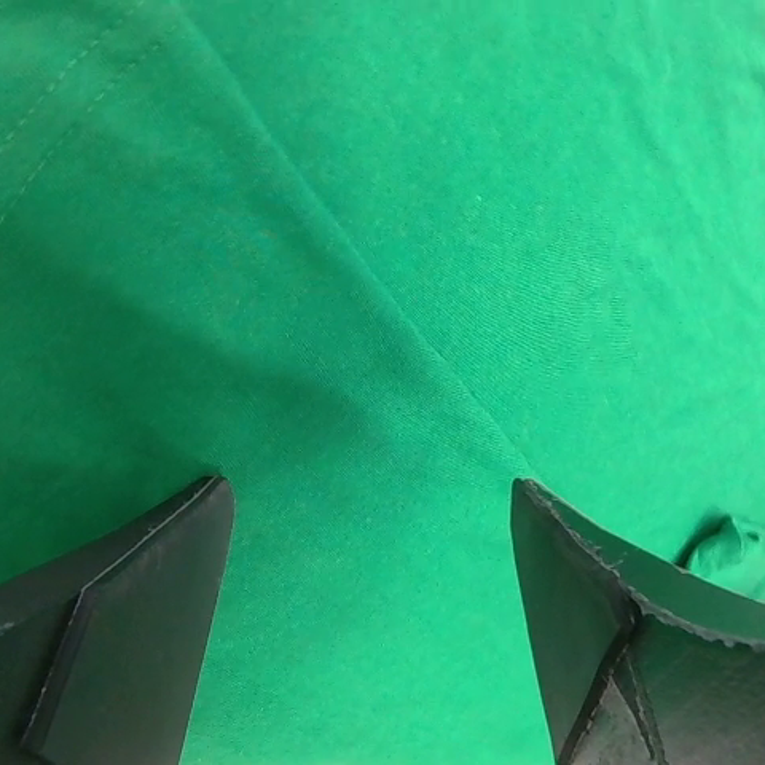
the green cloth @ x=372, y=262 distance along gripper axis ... 4.2 cm
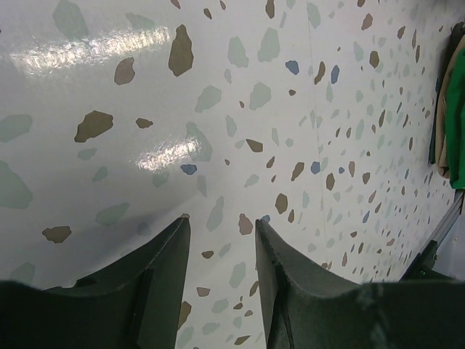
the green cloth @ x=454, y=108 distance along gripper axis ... 25.6 cm
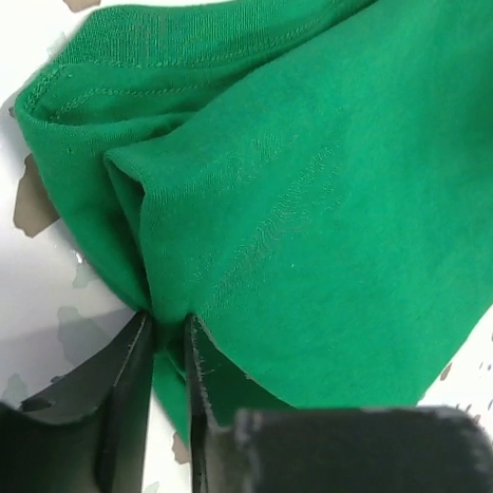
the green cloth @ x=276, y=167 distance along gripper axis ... 3.5 cm
